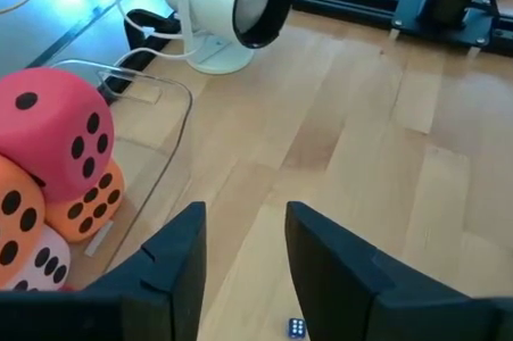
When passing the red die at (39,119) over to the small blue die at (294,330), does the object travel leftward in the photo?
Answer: No
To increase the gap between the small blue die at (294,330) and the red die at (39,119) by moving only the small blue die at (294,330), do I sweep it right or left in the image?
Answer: Right
